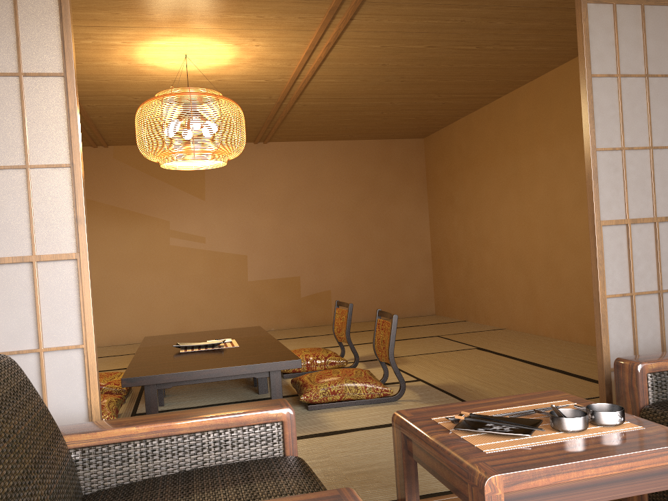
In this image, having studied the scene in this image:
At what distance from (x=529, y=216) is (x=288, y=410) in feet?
16.3

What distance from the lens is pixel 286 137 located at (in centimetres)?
787

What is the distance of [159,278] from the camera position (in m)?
7.73

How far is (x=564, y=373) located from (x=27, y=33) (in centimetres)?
383

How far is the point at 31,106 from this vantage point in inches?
95.0

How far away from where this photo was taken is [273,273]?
8.07m

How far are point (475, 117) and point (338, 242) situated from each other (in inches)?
96.2

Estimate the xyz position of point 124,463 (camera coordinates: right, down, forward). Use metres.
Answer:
(-0.55, 0.56, 1.59)

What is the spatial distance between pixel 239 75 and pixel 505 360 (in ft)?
10.6

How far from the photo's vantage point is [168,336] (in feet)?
16.6

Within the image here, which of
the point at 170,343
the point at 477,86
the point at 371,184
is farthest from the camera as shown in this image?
the point at 371,184

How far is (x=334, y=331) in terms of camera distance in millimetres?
5320

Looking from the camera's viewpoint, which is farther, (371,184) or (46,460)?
(371,184)

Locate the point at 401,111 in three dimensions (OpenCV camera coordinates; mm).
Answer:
(760, -1558, 6858)

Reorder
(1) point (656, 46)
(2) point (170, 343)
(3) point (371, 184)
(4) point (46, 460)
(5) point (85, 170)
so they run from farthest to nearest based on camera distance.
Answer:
(3) point (371, 184) → (5) point (85, 170) → (2) point (170, 343) → (1) point (656, 46) → (4) point (46, 460)

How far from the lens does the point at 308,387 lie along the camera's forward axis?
3748 millimetres

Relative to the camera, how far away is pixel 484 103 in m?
6.74

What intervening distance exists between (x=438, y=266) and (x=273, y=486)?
23.6 ft

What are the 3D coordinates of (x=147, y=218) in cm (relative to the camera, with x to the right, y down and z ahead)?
(-237, -41, 771)

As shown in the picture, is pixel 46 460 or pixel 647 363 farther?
pixel 647 363

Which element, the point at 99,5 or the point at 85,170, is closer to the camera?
the point at 99,5

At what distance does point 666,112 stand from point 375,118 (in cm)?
379

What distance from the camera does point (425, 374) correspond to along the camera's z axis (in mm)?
4558
